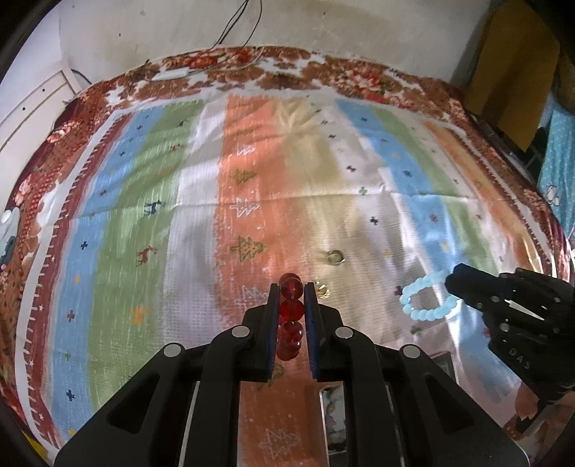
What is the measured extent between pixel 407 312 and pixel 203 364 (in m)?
0.265

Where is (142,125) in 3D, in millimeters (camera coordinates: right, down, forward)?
(-375, -280, 409)

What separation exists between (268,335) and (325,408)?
17.6 cm

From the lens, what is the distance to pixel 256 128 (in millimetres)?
426

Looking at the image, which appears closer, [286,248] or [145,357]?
[145,357]

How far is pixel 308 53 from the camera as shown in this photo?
2.193 feet

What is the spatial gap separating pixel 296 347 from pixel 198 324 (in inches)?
5.57

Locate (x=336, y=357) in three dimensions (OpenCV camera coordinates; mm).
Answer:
(16, 43, 69)

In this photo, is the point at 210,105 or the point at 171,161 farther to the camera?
the point at 210,105

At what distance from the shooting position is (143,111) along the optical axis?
0.449m

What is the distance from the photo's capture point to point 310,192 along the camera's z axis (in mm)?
337

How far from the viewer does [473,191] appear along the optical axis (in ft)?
1.450

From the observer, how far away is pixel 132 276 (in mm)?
227

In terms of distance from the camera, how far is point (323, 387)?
7.52 inches

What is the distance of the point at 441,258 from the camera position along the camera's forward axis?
12.02 inches

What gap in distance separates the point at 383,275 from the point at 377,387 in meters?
0.250

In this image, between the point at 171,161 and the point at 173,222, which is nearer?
the point at 173,222

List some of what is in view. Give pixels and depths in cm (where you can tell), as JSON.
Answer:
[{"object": "red bead bracelet", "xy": [290, 308]}, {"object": "striped cloth", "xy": [251, 172], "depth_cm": 35.0}, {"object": "small ring", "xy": [335, 257]}, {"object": "gold earring", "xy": [322, 290]}]
